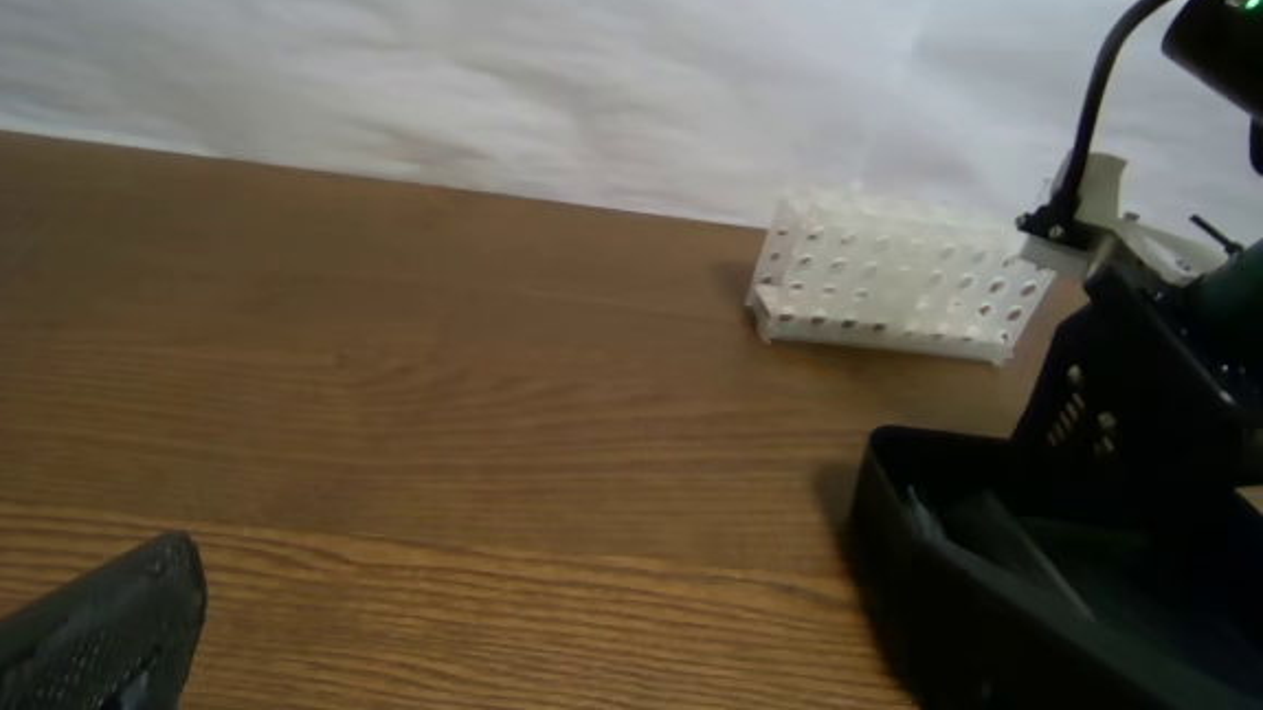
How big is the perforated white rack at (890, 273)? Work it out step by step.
Real span ≈ 18.5 cm
Edge pixels: (760, 261), (1044, 289)
Span in the image = sqrt((1044 - 760)^2 + (289 - 261)^2) = 285 px
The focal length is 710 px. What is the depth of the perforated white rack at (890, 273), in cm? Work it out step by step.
Distance = focal length * real span / span in the image = 710 * 18.5 / 285 = 46.1 cm
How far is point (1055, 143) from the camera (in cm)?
60.1
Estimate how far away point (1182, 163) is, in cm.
61.0
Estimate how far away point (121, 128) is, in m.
0.613
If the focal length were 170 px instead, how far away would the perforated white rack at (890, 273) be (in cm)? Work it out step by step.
Distance = focal length * real span / span in the image = 170 * 18.5 / 285 = 11.0 cm
